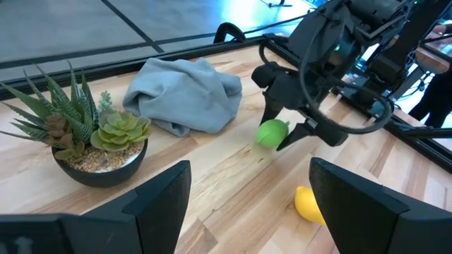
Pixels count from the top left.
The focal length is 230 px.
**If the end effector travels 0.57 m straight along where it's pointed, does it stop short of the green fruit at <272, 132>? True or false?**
False

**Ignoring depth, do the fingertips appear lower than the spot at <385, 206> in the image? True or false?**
False

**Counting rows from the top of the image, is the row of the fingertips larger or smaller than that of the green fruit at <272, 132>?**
Larger

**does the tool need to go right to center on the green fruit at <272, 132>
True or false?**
True

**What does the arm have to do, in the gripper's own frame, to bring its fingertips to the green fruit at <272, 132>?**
Right by 0.064 m; down by 0.085 m; forward by 0.273 m

